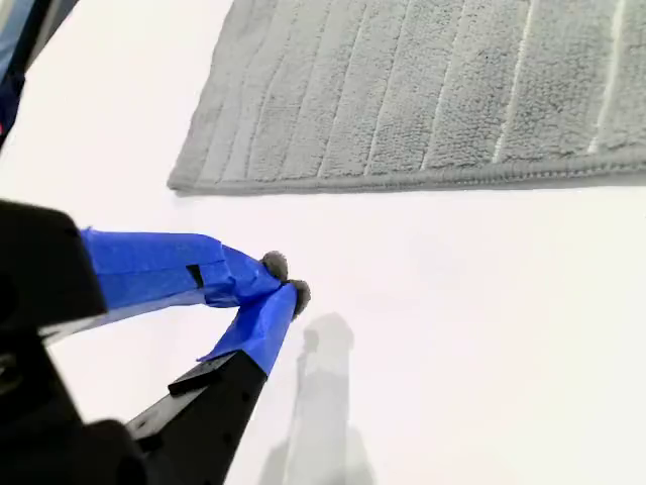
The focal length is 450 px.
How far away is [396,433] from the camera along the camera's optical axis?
0.136 metres

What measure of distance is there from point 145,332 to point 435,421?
15.2 centimetres

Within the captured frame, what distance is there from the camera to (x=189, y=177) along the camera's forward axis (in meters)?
0.256

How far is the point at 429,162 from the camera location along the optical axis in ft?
0.510

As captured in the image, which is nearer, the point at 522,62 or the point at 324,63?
the point at 522,62

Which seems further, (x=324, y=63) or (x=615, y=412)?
(x=324, y=63)

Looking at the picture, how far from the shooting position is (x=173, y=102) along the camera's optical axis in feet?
0.975

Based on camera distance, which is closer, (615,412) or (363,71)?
(615,412)

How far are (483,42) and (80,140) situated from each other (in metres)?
0.333

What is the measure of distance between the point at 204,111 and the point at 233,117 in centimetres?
3.3

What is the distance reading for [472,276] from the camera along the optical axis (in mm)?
135

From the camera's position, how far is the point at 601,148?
0.121 metres

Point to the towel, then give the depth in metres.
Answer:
(434, 81), 0.164 metres

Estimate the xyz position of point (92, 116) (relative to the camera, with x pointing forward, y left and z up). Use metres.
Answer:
(0.370, 0.189, 0.101)

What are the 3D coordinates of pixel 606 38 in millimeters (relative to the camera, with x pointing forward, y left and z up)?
(128, -78, 57)

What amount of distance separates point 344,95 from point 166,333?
5.33 inches

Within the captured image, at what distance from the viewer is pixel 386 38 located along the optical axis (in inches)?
7.35

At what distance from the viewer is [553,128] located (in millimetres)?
131
